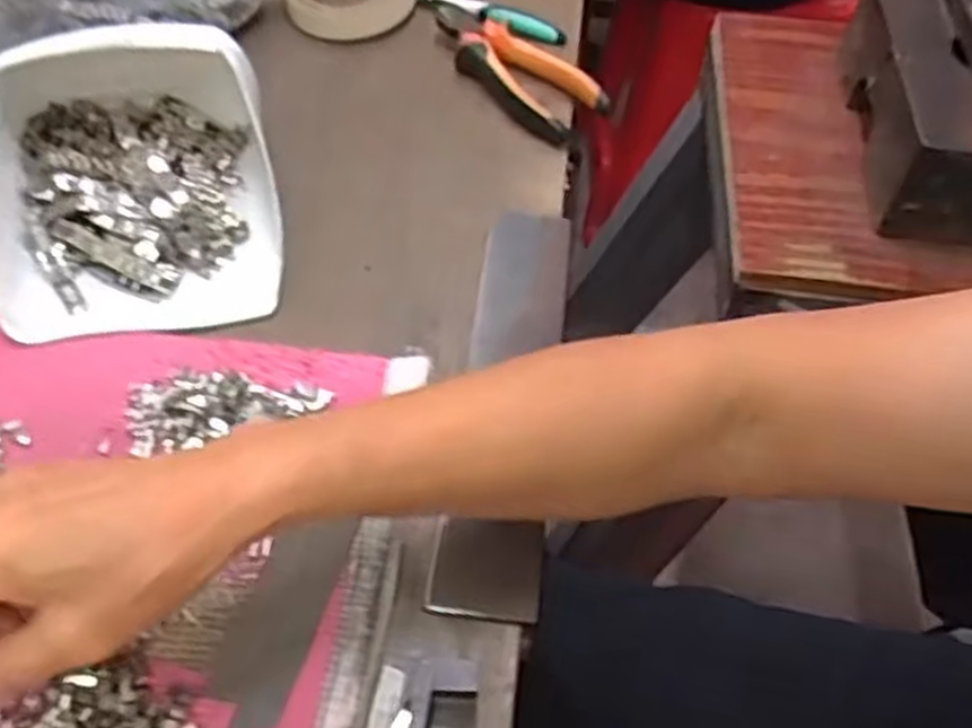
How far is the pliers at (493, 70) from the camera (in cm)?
63.8
